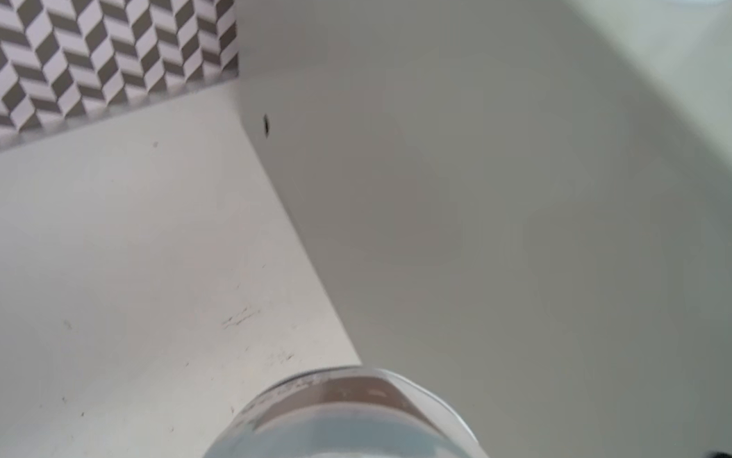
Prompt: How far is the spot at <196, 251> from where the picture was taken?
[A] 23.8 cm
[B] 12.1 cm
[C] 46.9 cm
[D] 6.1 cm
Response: C

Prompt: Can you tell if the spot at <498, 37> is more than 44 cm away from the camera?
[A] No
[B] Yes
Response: A

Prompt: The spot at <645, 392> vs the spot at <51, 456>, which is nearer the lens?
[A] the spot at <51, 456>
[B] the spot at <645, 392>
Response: B

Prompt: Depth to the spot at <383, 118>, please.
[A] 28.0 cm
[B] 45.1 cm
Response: A

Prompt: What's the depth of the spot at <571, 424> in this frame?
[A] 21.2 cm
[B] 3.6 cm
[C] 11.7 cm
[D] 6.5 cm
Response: A

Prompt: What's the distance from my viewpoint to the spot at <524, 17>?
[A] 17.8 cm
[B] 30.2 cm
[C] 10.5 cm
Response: A

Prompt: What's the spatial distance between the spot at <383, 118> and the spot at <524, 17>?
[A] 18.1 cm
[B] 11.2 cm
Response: B

